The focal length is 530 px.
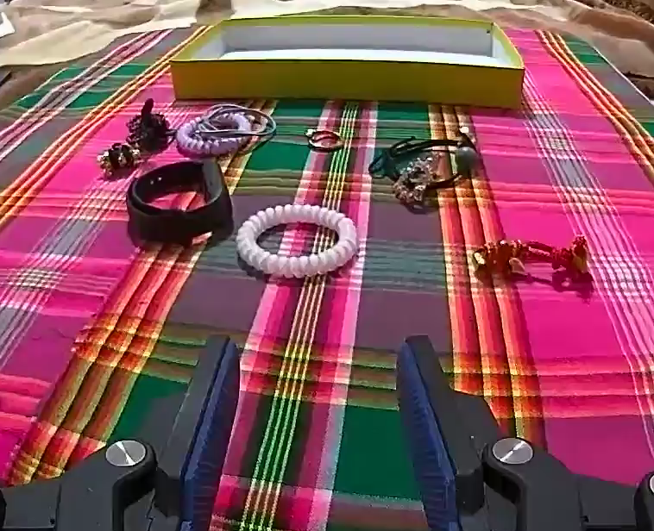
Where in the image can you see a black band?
(180, 201)

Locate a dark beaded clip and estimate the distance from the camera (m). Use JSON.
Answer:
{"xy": [137, 140], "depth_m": 0.328}

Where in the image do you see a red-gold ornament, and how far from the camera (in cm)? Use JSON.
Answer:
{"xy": [525, 252], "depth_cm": 22.5}

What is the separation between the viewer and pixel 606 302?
8.30 inches

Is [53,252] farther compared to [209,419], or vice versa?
[53,252]

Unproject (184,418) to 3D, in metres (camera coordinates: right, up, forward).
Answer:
(-0.025, -0.027, 0.089)

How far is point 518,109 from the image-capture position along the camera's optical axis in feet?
1.24

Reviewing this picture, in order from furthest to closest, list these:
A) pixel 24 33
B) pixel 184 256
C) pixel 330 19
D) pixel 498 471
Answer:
pixel 24 33, pixel 330 19, pixel 184 256, pixel 498 471

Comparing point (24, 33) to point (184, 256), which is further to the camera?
point (24, 33)

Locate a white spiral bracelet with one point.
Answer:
(298, 240)

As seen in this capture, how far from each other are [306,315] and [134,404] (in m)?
0.08

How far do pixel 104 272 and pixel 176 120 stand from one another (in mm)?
179

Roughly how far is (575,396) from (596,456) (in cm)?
2.6

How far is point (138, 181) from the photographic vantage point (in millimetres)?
277

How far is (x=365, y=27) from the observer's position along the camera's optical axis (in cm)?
49.3

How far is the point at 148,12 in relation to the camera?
2.915 feet

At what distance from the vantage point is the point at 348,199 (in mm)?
283

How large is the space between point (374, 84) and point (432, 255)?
192mm

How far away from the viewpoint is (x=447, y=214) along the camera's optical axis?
0.881ft

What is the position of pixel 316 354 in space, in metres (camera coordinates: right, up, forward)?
(-0.004, -0.033, 0.196)

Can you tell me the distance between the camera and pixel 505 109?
1.231ft

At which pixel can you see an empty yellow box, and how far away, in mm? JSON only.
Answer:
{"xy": [349, 80], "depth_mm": 383}

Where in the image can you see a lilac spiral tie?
[215,132]
